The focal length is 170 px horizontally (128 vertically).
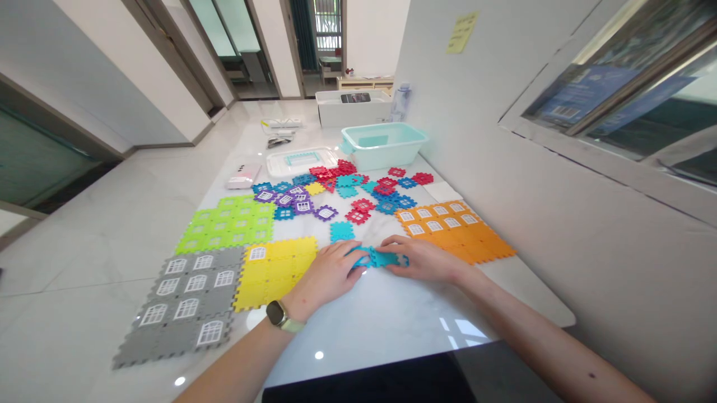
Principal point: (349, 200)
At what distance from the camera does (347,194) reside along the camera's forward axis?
488mm

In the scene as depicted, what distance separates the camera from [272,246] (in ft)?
1.222

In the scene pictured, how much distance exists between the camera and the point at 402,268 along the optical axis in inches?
11.91

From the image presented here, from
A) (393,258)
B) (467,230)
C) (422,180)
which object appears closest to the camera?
(393,258)

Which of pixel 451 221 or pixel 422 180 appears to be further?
pixel 422 180

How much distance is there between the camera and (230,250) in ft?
1.210

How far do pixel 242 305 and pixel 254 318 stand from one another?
0.112 feet

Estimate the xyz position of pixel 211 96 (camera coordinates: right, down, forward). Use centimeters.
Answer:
(-199.9, -200.3, 251.7)

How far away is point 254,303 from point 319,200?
0.304 metres

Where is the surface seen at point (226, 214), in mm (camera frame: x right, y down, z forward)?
(-312, 45, 442)

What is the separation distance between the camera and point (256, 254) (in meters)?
0.357

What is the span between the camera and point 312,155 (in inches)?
24.77

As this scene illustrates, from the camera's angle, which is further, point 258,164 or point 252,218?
point 258,164

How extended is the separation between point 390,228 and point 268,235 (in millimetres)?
281

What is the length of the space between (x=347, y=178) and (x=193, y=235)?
16.66 inches

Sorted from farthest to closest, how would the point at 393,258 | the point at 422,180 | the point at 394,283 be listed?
1. the point at 422,180
2. the point at 393,258
3. the point at 394,283

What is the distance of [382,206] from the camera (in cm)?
44.6

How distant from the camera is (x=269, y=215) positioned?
437 mm

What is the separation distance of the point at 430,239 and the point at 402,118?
633 mm

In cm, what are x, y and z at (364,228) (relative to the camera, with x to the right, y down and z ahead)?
(3.6, 8.7, 40.6)

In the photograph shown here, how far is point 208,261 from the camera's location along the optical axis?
1.150 feet

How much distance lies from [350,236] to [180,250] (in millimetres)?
367

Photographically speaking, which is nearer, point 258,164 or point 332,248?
point 332,248
